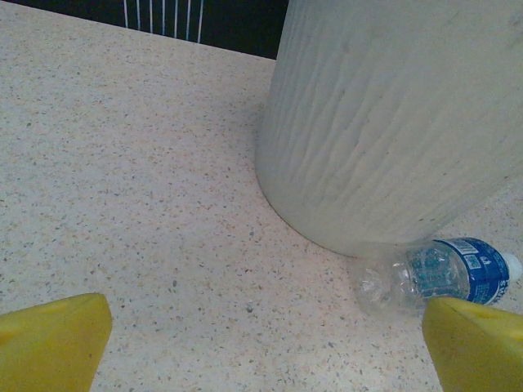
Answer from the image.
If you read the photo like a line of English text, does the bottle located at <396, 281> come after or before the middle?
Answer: after
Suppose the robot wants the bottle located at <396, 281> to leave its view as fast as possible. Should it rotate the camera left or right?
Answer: left
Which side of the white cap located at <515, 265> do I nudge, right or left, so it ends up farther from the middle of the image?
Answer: left
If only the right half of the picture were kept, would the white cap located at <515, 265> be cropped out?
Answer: no
